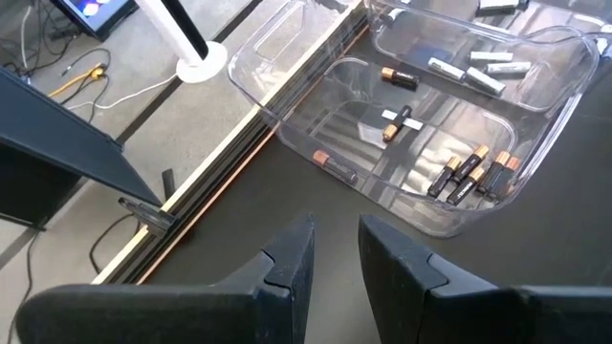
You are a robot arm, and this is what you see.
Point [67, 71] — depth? 202.6 cm
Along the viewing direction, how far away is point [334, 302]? 27.7 cm
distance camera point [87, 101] 183.5 cm
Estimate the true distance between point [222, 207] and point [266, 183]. 5.6 cm
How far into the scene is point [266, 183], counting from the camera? 34.7 cm
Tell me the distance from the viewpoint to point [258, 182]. 35.1 cm
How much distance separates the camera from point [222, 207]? 34.7 cm
